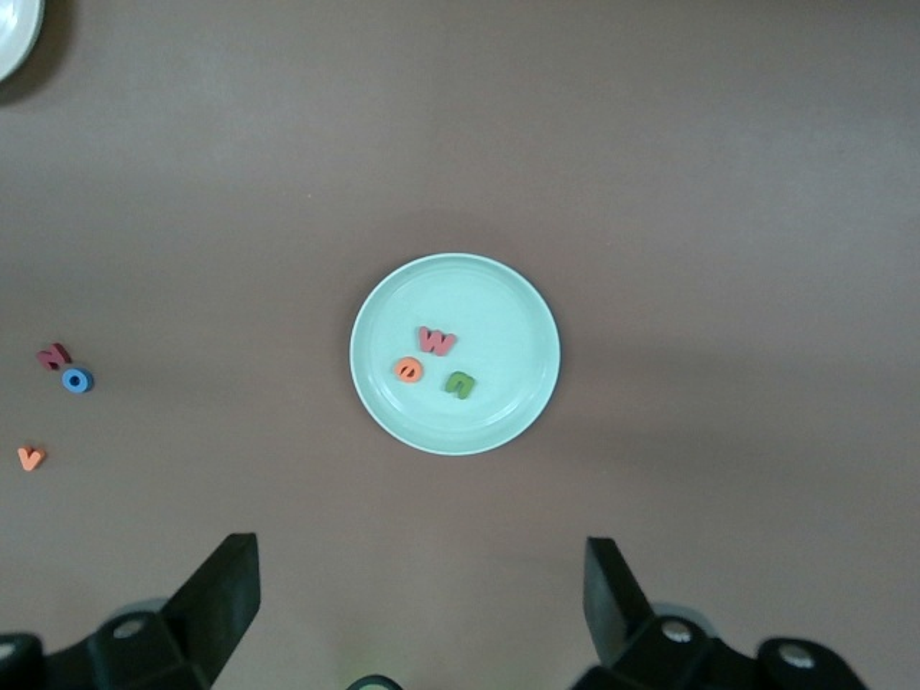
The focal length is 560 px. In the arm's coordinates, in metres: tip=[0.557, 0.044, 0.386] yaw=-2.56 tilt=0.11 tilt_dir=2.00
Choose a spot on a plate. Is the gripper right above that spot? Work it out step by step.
Plate: pixel (477, 387)
Where the gripper would land: (454, 321)
Gap right in the picture ~ 0.022 m
Gap up in the picture ~ -0.067 m
Picture right, in the arm's axes = (cos(yaw), sin(yaw)) = (cos(-2.56), sin(-2.56)) = (-0.836, -0.549)
Picture up, in the arm's axes = (-sin(yaw), cos(yaw)) = (0.549, -0.836)
Move = gap right * picture right + gap up * picture up = 0.022 * (-0.836, -0.549) + (-0.067) * (0.549, -0.836) = (-0.055, 0.044) m
Target = tip + move = (0.557, 0.044) + (-0.055, 0.044) = (0.502, 0.088) m
Distance to move = sqrt((-0.055)**2 + 0.044**2) = 0.070 m
Lined up (within 0.02 m)? 0.070 >= 0.02, so no
